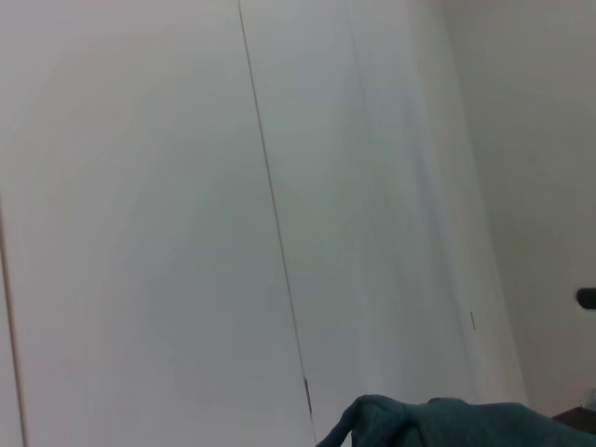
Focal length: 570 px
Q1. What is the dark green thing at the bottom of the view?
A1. It looks like a piece of soft, bunched-up fabric, though what it belongs to isn't clear.

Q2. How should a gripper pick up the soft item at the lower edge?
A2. Pinch a raised fold gently and lift slowly, after checking that it isn't being worn or caught on anything.

Q3. what is distance of the pale panelled wall at column 280, row 186 to the camera
Report lengths in inches. Digits only.
A3. 29.7

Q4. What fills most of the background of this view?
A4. Tall, plain whitish panels with thin vertical seams between them fill most of the background.

